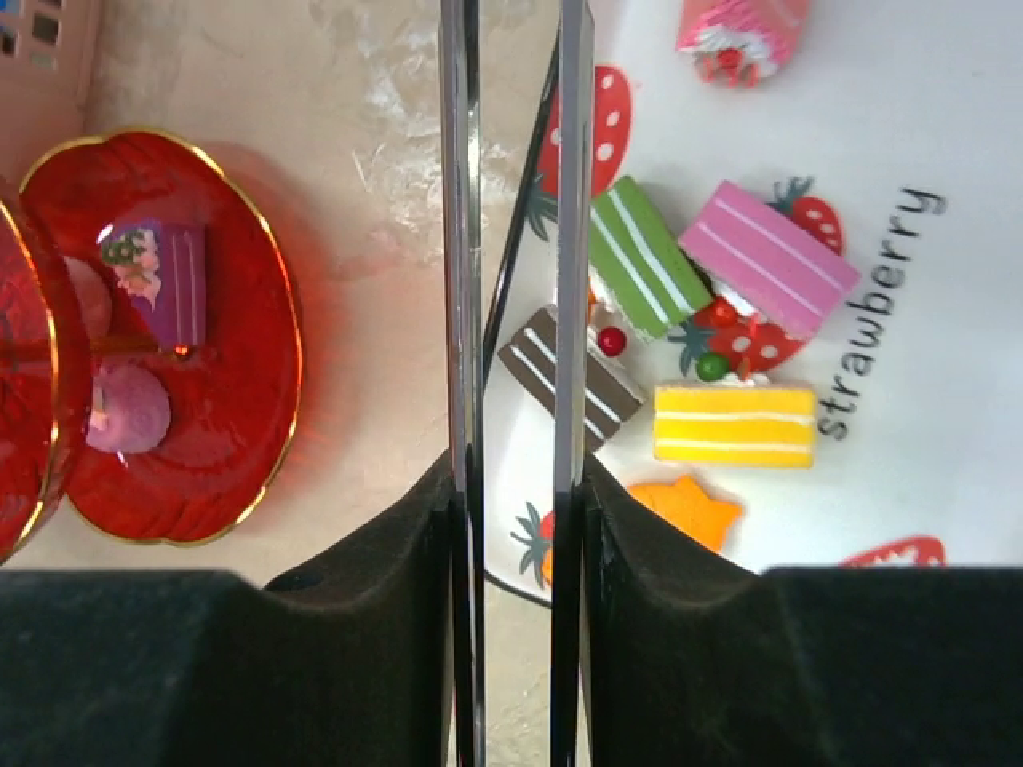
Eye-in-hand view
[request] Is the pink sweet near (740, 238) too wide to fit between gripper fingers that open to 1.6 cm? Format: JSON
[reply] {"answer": true}
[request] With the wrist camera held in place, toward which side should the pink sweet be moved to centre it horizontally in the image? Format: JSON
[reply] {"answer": "left"}
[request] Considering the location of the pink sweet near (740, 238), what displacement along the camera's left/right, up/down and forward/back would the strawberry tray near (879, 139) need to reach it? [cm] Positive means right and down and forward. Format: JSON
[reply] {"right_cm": -5.8, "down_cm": 4.1, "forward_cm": -0.2}
